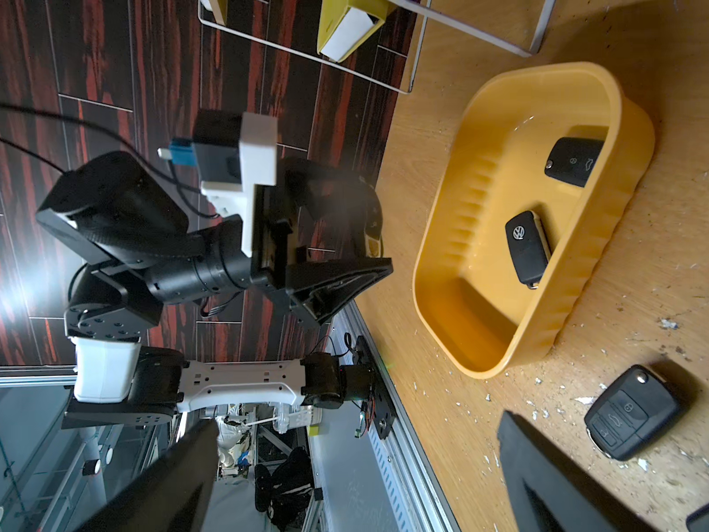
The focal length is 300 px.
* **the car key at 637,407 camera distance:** 8 in.
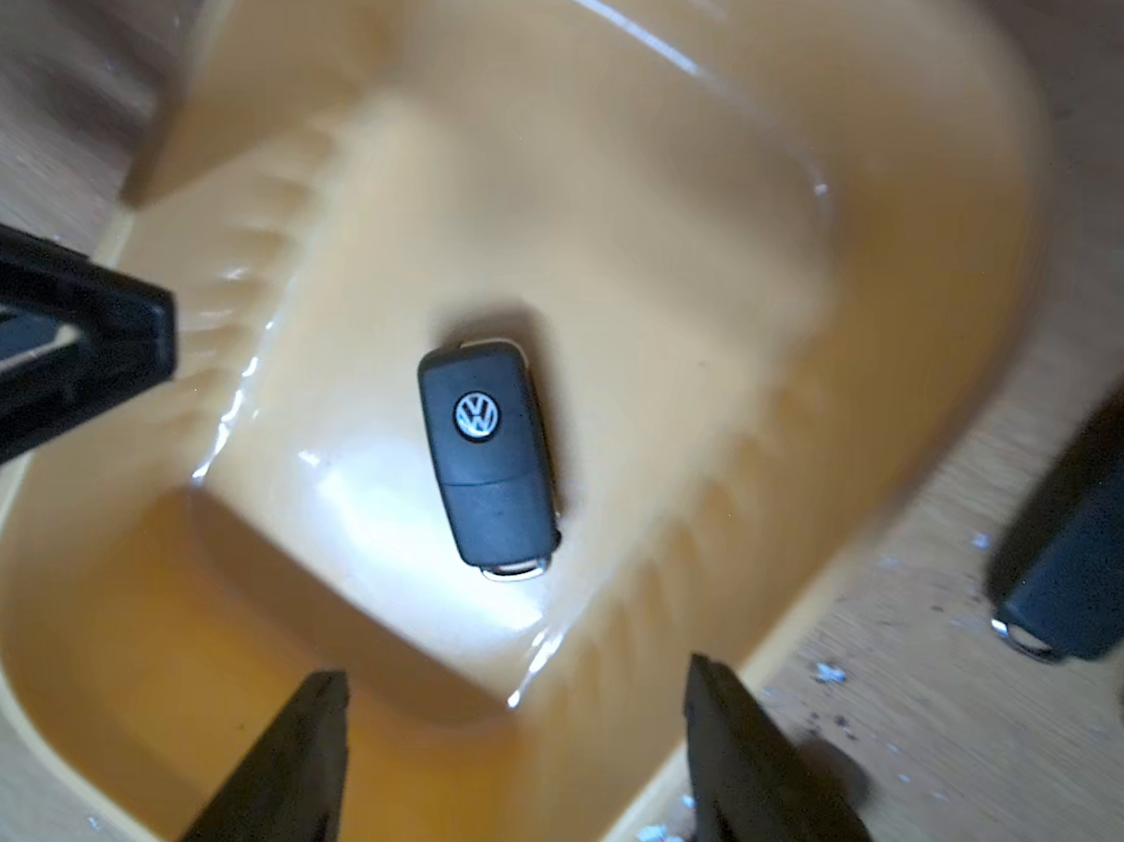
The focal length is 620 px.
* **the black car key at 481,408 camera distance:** 7 in.
